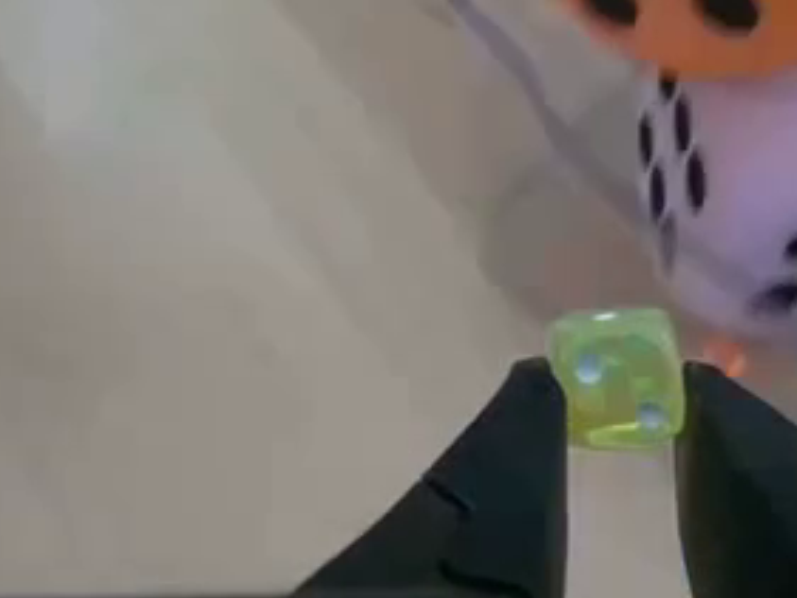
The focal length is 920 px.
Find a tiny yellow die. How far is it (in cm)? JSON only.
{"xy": [616, 375], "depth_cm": 10.4}
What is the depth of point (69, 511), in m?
0.23
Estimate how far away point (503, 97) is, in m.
0.33
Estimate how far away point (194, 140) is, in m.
0.30
